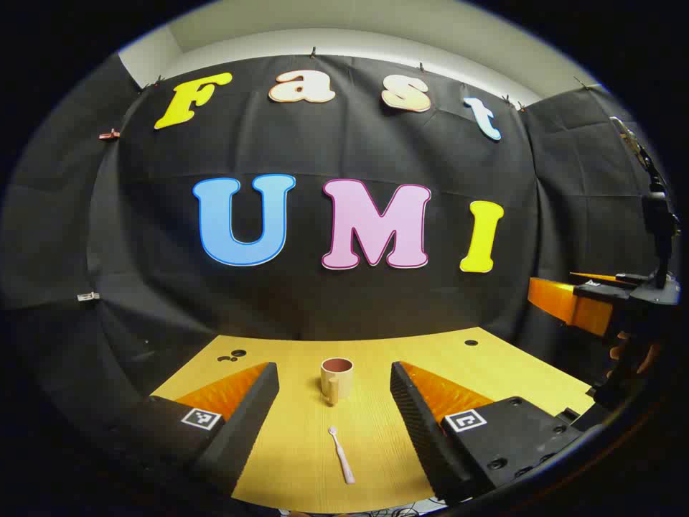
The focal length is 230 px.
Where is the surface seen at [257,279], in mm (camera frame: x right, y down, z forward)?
(-274, 75, 683)

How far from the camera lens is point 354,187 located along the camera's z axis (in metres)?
0.665

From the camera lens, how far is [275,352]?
0.658 meters

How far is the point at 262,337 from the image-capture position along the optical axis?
2.414 ft

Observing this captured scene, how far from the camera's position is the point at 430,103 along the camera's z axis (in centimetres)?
63.0

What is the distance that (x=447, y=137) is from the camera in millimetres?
662

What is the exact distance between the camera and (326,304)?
2.385ft

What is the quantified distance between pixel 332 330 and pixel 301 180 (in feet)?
1.845

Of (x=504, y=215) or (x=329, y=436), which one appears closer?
(x=329, y=436)

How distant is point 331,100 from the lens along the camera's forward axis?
0.602 meters

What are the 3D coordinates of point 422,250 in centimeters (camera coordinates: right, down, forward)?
(25.7, -2.9, 72.7)

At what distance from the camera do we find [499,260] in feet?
2.509

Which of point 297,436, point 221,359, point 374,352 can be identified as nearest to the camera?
point 297,436

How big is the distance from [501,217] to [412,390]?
89.2cm

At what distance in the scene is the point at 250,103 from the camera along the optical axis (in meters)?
0.562

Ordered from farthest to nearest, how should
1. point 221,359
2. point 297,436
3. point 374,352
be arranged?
point 374,352 > point 221,359 > point 297,436

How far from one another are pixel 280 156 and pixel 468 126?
2.351 feet

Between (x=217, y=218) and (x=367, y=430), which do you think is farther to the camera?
(x=217, y=218)

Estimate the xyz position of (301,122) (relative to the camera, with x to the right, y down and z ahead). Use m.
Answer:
(-0.133, -0.494, 0.605)

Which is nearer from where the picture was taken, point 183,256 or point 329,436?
point 329,436

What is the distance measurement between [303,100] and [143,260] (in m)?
0.834

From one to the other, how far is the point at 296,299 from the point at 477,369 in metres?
0.618

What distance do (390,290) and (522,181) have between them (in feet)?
2.624
